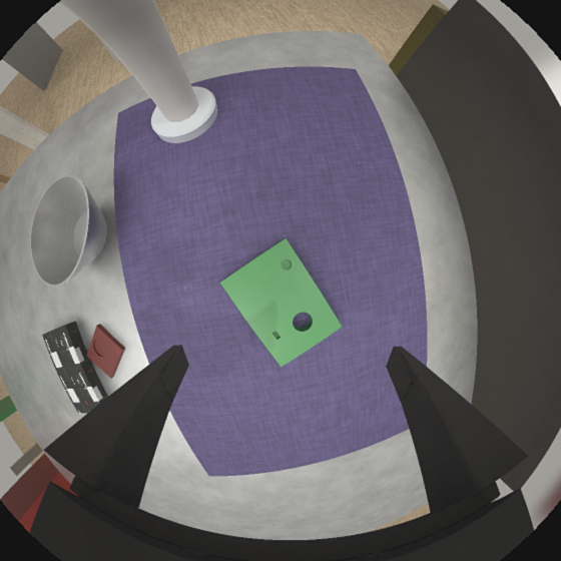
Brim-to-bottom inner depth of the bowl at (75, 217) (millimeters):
66
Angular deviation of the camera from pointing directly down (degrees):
6
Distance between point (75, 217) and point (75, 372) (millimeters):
230
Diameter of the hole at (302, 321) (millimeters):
22
